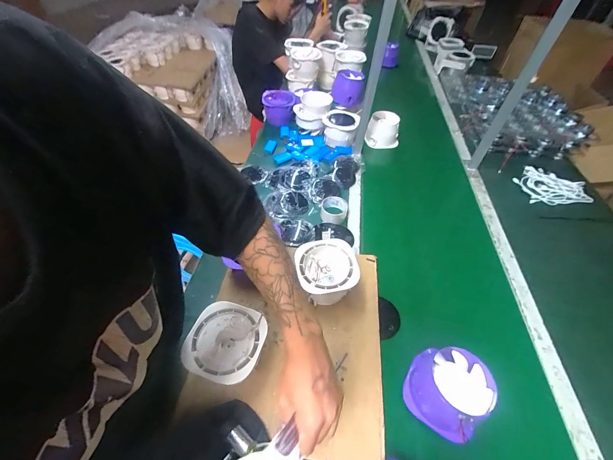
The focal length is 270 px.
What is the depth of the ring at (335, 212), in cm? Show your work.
Edge pixels: (320, 209), (348, 209)
True span ~ 8.8 cm
Span in the image = 348 - 320 = 28 px
Distance = focal length * true span / span in the image = 270 * 8.8 / 28 = 84.9 cm
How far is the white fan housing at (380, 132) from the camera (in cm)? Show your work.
Edge pixels: (382, 110), (382, 149)
True span ~ 16.7 cm
Span in the image = 149 - 110 = 39 px
Distance = focal length * true span / span in the image = 270 * 16.7 / 39 = 115.6 cm
